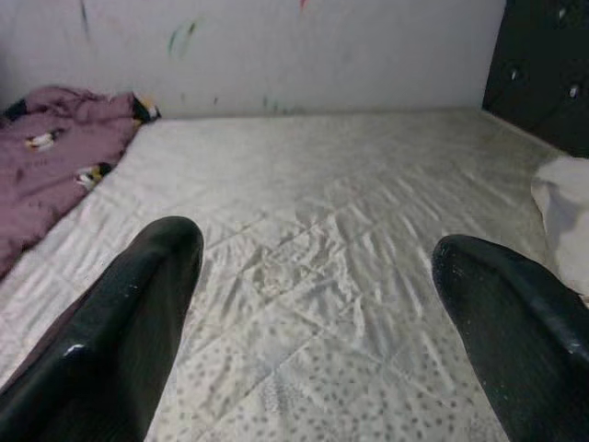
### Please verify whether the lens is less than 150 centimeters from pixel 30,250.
Yes.

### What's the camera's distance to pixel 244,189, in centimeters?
86.1 centimeters.

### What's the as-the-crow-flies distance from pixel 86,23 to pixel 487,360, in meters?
1.445 meters.

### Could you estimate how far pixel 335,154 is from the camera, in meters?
1.032 meters.

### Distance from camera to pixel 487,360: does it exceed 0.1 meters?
No.

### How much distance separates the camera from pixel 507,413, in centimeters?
7.2 centimeters.

